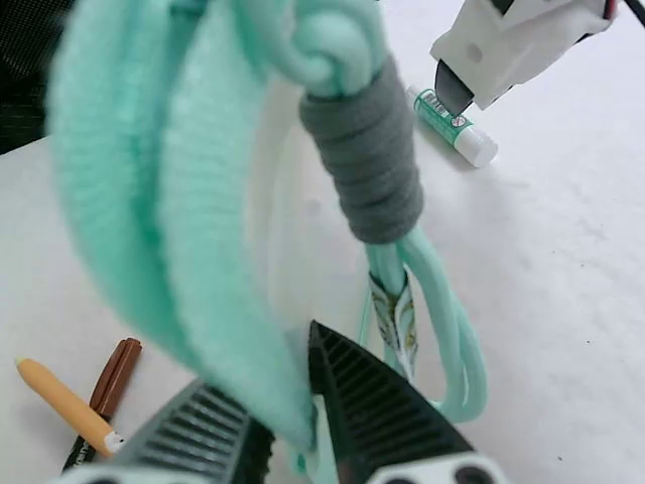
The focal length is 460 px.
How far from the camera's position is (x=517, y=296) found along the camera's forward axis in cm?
22.5

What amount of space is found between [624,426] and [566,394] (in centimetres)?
2.5

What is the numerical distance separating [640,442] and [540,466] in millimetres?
45

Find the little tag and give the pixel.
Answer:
[396, 321]

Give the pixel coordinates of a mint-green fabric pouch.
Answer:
(152, 202)

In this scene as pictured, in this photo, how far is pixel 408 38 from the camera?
30.8cm

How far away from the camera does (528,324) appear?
21.8 centimetres

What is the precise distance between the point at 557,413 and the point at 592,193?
0.119m

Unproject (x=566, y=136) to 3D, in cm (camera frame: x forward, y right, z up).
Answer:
(26.4, 14.6, 5.7)

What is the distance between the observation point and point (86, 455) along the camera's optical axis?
0.192 metres

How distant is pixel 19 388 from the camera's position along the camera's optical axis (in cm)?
22.4

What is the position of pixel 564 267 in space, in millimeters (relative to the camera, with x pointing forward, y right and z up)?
(230, 126, -16)

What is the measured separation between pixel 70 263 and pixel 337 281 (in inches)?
5.74

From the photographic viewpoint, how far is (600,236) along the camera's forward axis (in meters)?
0.236

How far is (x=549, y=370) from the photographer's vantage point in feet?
0.683

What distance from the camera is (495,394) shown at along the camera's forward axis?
0.205m
